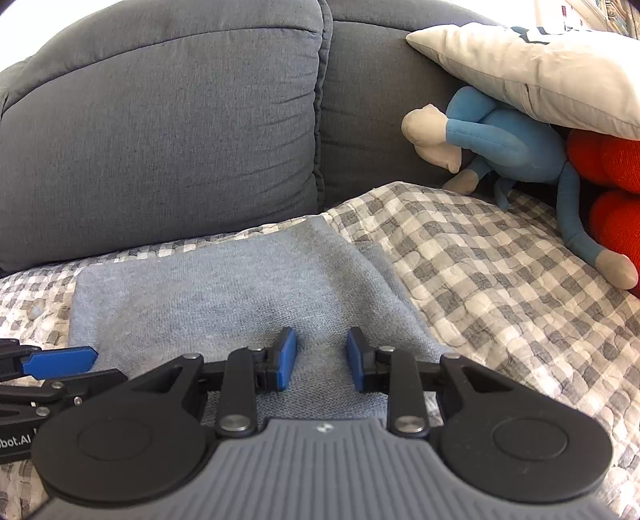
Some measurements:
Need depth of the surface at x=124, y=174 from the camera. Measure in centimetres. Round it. about 27cm
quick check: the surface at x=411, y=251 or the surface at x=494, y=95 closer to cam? the surface at x=411, y=251
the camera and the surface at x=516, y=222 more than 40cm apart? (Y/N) N
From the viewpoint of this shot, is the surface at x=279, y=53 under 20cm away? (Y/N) N
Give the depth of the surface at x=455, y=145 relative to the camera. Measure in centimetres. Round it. about 30cm
